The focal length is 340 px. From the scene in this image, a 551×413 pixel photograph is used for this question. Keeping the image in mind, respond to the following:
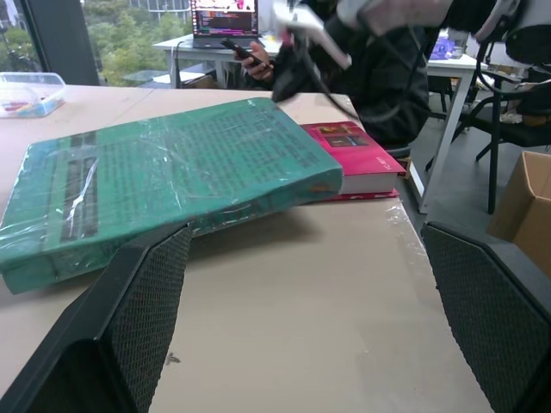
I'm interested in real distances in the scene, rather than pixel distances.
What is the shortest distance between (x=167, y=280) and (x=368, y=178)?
0.881ft

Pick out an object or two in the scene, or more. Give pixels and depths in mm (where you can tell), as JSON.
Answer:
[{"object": "person", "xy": [379, 60]}, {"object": "cardboard box", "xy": [521, 202], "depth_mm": 1006}]

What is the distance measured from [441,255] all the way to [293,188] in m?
0.162

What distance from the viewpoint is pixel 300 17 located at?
32.7 centimetres

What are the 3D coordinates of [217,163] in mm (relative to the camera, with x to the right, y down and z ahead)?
(-46, -35, 273)

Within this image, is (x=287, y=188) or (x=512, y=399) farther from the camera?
(x=287, y=188)

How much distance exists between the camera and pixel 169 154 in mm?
292

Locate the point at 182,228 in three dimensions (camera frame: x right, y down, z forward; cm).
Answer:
(-2.6, 0.6, 9.5)

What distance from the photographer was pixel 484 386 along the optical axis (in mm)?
71

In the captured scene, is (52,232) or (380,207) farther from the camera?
(380,207)

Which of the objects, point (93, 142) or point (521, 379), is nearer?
point (521, 379)

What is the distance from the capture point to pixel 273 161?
0.882 ft

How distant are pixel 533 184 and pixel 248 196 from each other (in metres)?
1.184

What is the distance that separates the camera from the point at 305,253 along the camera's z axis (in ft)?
0.837

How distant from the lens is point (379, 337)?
19.7 centimetres

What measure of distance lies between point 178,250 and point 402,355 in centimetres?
15.3

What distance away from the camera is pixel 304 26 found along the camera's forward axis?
0.328 metres

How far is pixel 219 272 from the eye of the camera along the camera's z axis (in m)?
0.236
